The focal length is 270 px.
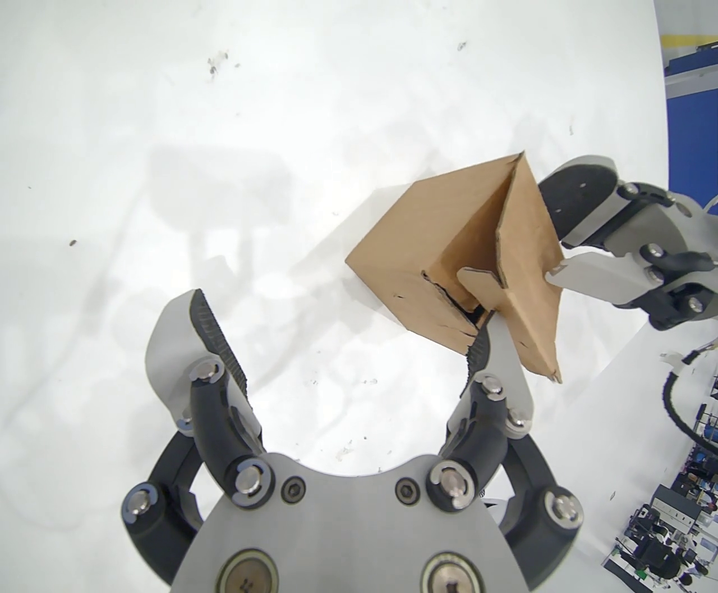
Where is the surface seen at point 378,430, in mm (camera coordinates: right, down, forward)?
(25, 107, 227)

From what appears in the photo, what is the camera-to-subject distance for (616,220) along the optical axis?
147mm

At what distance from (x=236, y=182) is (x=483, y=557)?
0.18 m

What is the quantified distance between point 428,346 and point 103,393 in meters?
0.22

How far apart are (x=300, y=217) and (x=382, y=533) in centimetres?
15.5

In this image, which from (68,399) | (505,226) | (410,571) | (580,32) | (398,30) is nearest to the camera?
(410,571)

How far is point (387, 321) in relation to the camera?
20.8cm

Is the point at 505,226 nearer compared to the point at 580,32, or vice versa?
the point at 505,226

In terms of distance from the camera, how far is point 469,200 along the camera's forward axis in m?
0.12

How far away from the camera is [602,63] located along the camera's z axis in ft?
0.86

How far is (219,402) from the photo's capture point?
0.07 m

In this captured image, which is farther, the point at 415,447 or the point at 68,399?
the point at 415,447

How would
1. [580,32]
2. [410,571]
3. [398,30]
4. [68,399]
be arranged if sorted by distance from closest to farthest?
[410,571] → [68,399] → [398,30] → [580,32]

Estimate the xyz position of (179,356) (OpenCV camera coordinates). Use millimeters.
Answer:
(-49, 15, 76)

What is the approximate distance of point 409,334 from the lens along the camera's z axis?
219mm

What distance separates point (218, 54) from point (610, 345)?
58.2cm

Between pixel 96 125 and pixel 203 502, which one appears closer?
pixel 96 125

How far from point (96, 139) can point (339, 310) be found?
0.515 feet

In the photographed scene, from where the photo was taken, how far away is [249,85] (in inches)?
5.46

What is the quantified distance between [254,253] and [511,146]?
23.5 cm

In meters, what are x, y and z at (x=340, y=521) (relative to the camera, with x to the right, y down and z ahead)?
(-0.002, 0.044, 0.053)

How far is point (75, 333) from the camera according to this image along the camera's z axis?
0.421 feet

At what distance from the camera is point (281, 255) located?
165 millimetres
